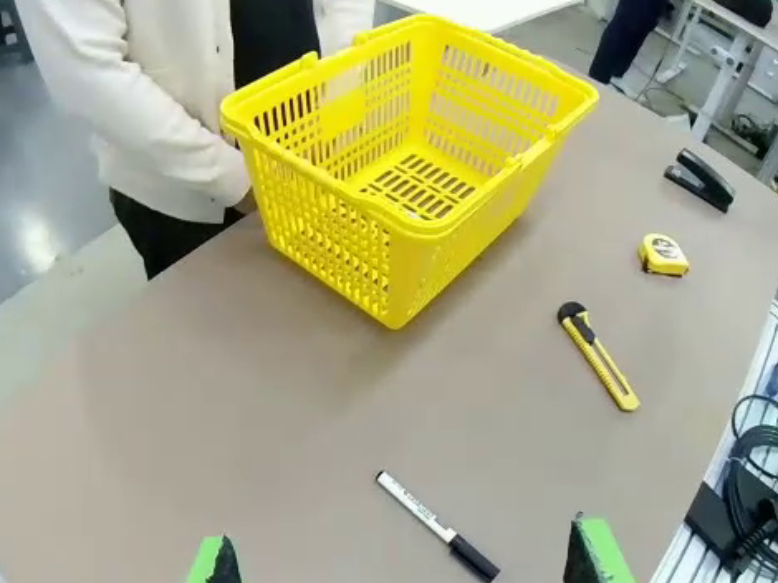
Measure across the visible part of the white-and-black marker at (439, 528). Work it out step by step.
Physical size ≈ 13.7 cm
Edges: (378, 473), (493, 578)
Size in pixels = √((493 - 378)² + (578 - 473)²) = 156 px
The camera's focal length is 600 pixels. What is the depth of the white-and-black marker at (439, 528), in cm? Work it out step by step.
Distance from the camera = focal length · physical size / size in pixels = 600 · 13.7 / 156 = 52.7 cm
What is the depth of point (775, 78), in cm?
287.3
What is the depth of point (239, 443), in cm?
53.5
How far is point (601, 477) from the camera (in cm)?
55.2
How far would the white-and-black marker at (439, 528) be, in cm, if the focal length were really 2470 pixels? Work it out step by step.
Distance from the camera = focal length · physical size / size in pixels = 2470 · 13.7 / 156 = 216.9 cm
